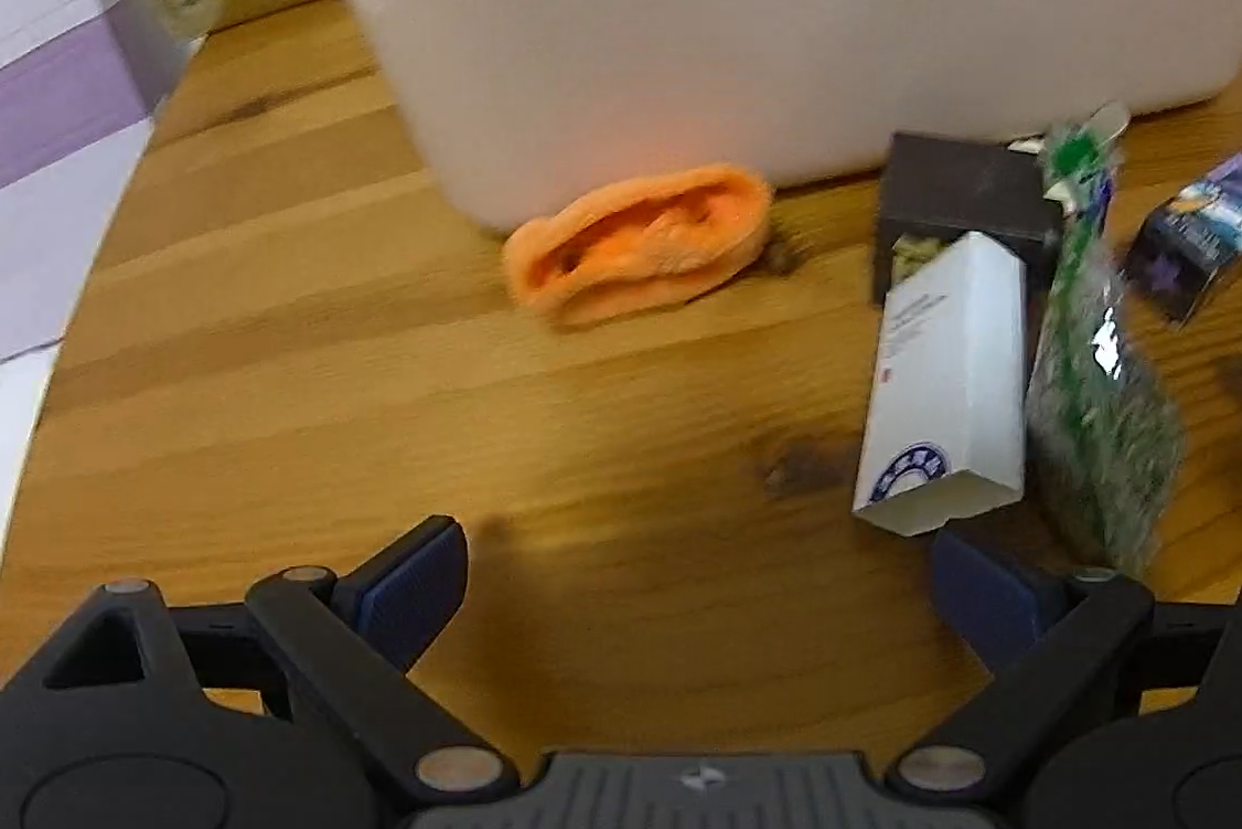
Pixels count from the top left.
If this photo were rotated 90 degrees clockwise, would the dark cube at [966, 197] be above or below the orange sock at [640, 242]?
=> below
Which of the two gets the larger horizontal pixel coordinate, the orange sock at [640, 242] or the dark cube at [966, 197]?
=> the dark cube
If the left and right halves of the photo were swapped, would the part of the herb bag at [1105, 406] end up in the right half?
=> no
